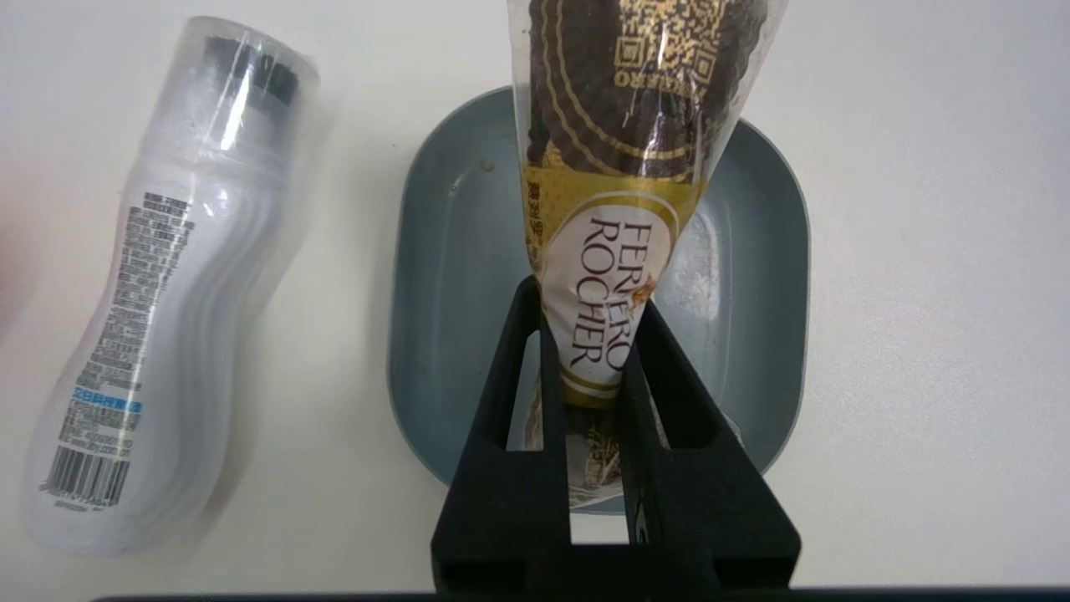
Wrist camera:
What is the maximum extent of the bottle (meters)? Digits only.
0.155
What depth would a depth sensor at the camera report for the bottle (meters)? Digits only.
0.149
